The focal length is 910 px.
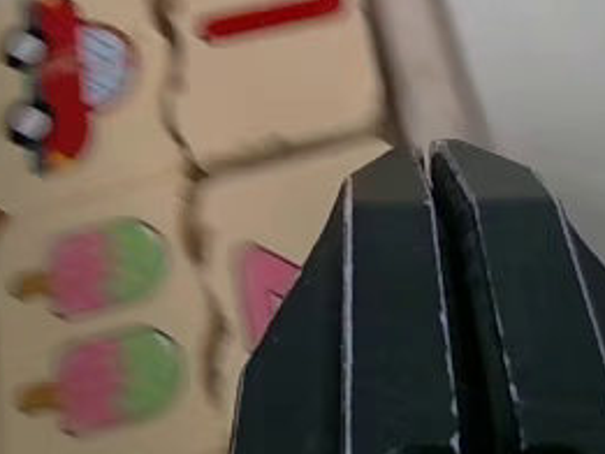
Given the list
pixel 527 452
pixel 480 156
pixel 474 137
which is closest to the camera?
pixel 527 452

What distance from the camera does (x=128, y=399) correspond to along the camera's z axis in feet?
0.368

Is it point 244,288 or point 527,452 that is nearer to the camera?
point 527,452

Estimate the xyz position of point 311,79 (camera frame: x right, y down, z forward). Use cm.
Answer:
(0.1, -2.0, 12.2)

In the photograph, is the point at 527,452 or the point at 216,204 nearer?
the point at 527,452

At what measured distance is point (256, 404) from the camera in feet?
0.216

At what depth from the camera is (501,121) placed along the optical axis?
118 millimetres

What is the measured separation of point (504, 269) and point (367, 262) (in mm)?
11

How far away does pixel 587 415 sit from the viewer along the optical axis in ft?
0.204

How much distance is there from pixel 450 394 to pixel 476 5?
3.00 inches

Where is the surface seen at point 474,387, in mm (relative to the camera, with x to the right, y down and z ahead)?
(13, 12, 68)

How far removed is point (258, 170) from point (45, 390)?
0.037 m

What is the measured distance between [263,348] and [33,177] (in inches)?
2.59

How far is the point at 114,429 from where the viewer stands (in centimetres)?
11.1

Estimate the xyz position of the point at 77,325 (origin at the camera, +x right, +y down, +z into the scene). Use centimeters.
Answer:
(-2.8, 1.2, 11.6)

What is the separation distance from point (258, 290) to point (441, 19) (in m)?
0.046

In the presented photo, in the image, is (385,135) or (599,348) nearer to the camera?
(599,348)

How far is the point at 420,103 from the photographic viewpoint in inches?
4.71

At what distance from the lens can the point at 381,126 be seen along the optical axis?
11.9cm

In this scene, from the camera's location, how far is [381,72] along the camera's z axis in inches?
4.82

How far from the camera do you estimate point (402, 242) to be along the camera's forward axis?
7.6 centimetres

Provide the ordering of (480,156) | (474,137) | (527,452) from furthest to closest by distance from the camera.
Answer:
(474,137) → (480,156) → (527,452)

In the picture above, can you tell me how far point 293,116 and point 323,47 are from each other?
0.011m
